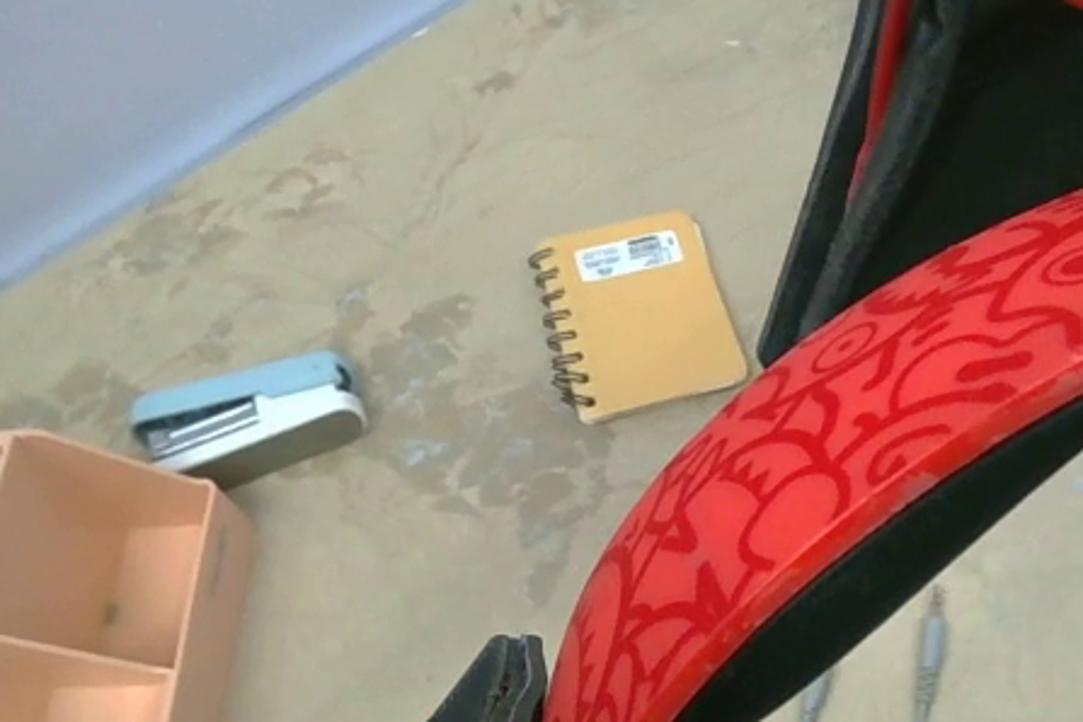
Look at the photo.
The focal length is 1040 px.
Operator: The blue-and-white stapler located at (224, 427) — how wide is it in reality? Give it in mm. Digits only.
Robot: 50
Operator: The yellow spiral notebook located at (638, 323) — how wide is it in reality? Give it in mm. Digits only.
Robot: 83
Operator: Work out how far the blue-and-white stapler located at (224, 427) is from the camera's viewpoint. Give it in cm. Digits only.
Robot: 47.4
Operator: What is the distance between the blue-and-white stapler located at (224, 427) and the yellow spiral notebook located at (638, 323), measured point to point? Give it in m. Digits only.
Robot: 0.196
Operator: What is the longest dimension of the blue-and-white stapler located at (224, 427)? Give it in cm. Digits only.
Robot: 9.9
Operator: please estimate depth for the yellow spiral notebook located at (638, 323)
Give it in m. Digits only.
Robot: 0.493
